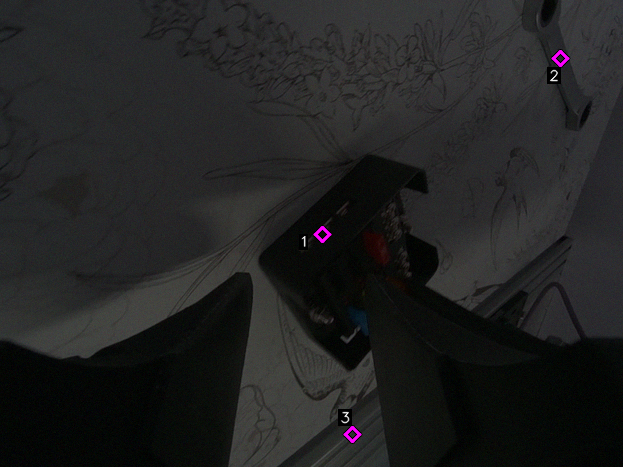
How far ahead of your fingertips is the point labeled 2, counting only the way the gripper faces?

Approx. 233 mm.

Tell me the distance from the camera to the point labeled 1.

Approx. 178 mm.

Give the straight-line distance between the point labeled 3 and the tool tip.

Approx. 247 mm.

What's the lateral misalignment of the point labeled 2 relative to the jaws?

Right 214 mm.

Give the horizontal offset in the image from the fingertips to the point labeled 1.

Right 11 mm.

